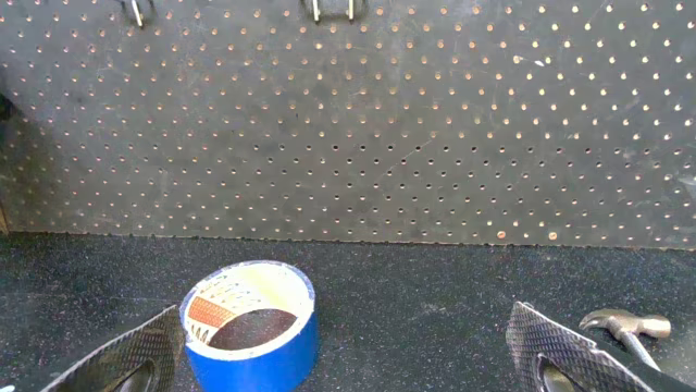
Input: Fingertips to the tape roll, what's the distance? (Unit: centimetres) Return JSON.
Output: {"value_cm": 13.8}
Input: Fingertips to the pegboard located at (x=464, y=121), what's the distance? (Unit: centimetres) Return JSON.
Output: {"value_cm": 26.6}
